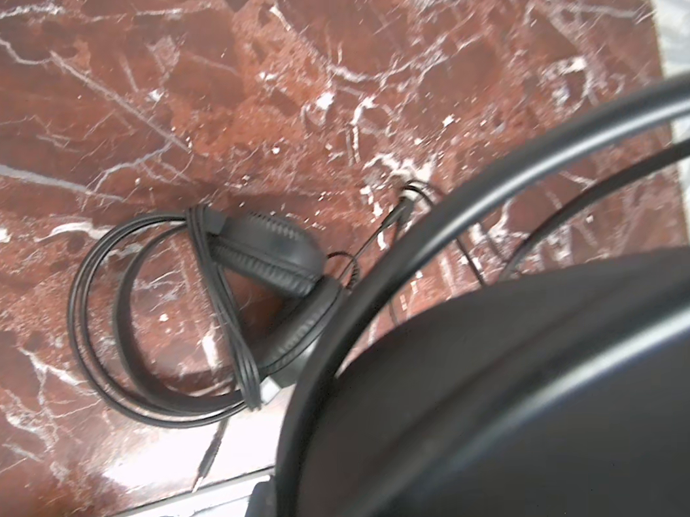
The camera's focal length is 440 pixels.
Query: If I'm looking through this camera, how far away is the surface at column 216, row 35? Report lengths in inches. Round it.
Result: 17 in.
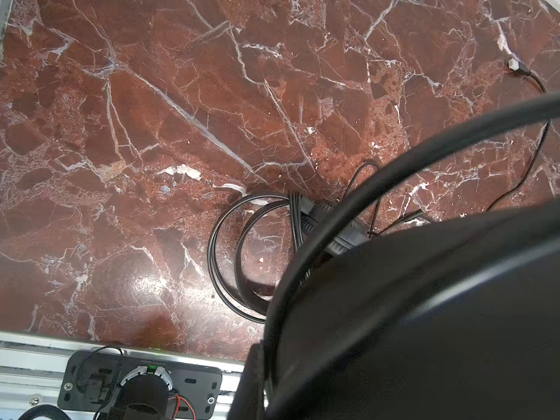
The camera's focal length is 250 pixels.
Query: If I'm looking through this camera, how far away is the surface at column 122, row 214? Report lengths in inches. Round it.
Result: 13 in.
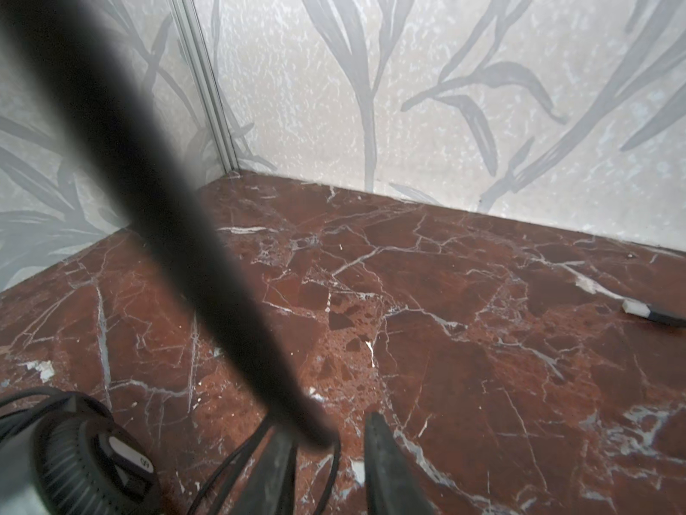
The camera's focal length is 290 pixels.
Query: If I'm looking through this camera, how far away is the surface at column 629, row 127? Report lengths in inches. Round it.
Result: 14 in.
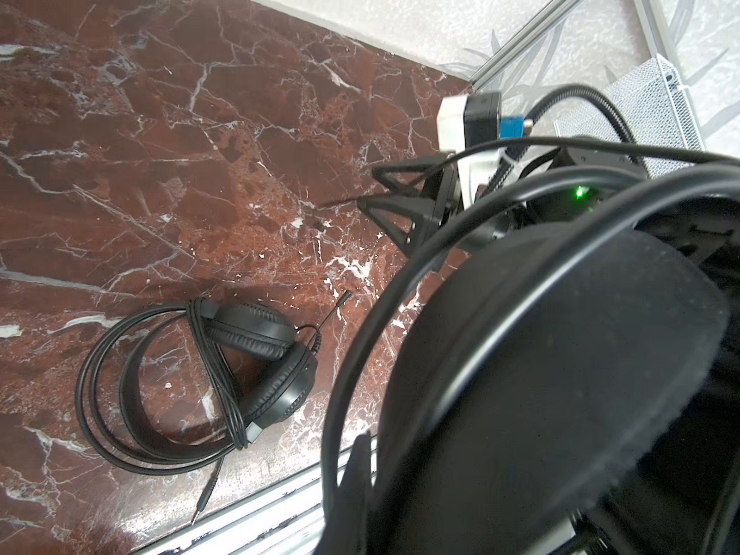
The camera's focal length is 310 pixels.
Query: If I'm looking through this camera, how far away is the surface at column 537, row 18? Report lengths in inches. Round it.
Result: 29 in.
